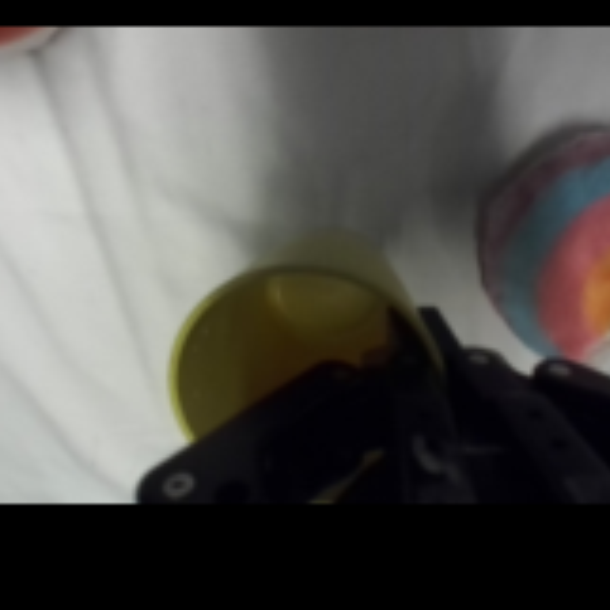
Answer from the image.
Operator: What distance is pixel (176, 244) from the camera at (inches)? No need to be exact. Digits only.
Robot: 9
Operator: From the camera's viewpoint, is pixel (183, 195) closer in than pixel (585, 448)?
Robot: no
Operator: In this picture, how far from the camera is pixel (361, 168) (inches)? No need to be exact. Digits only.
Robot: 8
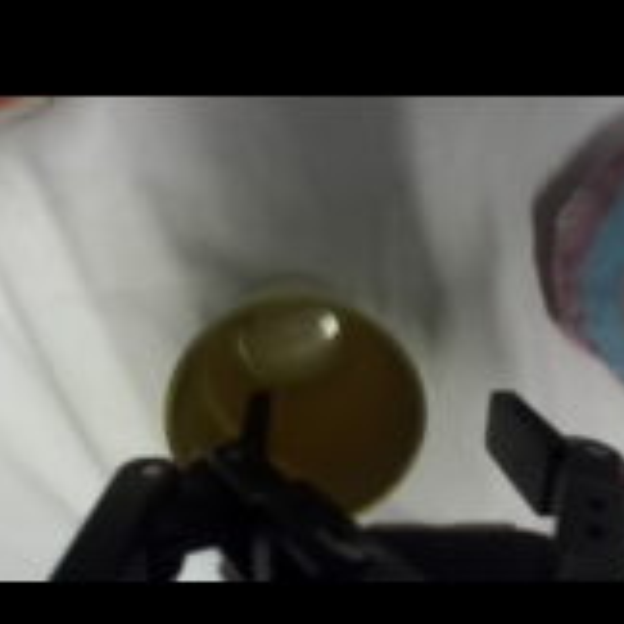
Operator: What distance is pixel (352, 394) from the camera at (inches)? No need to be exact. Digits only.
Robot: 8
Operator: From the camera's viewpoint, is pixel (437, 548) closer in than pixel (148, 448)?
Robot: yes
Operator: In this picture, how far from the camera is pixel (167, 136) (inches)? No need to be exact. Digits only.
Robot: 8
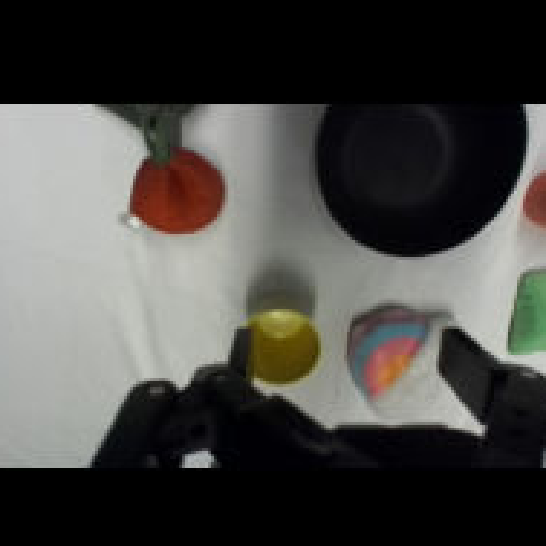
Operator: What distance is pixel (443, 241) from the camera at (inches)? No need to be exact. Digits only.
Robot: 13
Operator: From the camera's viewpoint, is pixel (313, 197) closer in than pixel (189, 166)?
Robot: no
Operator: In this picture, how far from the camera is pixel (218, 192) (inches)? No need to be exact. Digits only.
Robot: 14
